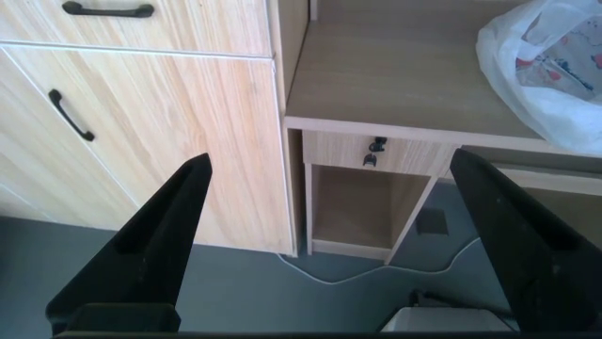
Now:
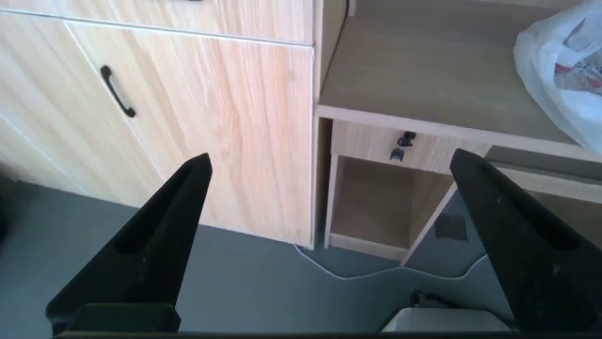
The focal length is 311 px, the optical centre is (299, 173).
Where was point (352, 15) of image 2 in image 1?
[314, 19]
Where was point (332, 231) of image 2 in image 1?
[314, 237]
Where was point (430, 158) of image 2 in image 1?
[403, 161]
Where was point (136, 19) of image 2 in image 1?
[81, 39]
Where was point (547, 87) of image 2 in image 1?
[511, 83]
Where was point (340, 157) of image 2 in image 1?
[314, 166]
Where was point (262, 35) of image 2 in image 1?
[219, 49]
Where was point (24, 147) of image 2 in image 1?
out of view
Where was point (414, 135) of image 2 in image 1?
[385, 140]
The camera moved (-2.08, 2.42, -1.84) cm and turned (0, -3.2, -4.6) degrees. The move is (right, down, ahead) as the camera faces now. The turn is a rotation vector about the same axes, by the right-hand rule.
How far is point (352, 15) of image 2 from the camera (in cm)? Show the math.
Same point in image 1: (314, 19)
Lens distortion: small
Corrected for the turn = (314, 19) rotated by (0, 3.2, 4.6) degrees = (344, 21)
Parallax in x = 344 − 352 = -8 px, too small to triangulate
Estimated depth ≈ 74.8 cm
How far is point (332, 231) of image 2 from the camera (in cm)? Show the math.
Same point in image 1: (314, 237)
Lens distortion: small
Corrected for the turn = (314, 237) rotated by (0, 3.2, 4.6) degrees = (326, 239)
Parallax in y = 239 − 231 = 8 px, too small to triangulate
Estimated depth ≈ 105.2 cm
